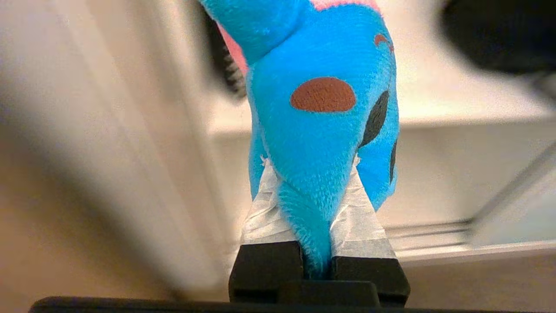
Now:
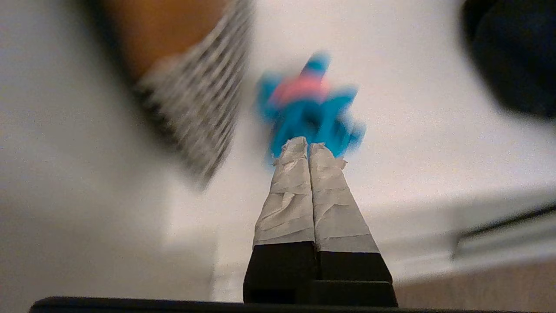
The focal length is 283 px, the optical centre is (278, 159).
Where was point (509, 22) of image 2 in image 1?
[469, 12]
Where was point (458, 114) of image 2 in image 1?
[434, 74]
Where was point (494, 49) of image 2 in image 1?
[460, 31]
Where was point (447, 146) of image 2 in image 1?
[425, 91]
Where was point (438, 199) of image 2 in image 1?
[417, 120]
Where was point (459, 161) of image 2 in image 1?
[435, 100]
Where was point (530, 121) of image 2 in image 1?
[496, 79]
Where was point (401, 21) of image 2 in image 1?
[388, 24]
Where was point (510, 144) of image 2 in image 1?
[478, 91]
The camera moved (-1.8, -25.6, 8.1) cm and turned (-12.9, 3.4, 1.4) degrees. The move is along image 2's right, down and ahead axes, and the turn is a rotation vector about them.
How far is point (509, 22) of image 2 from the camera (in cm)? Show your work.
In image 1: (469, 12)
Lens distortion: small
With the camera's turn undone = (469, 12) rotated by (12.9, -3.4, -1.4) degrees = (469, -78)
Parallax in y = -78 - 22 = -100 px
Pixels from centre = -78 - 159 = -237 px
Depth = (focal length * move down - pixels from centre * move ahead) / parallax = (283 * (-25.6) - (-237) * 8.1) / (-100) = (-7244.8 - (-1919.7)) / (-100) = -5325.1 / (-100) = 53.3 cm
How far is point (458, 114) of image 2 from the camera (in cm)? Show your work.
In image 1: (434, 74)
Lens distortion: small
With the camera's turn undone = (434, 74) rotated by (12.9, -3.4, -1.4) degrees = (424, -2)
Parallax in y = -2 - 114 = -116 px
Pixels from centre = -2 - 159 = -161 px
Depth = (focal length * move down - pixels from centre * move ahead) / parallax = (283 * (-25.6) - (-161) * 8.1) / (-116) = (-7244.8 - (-1304.1)) / (-116) = -5940.7 / (-116) = 51.2 cm
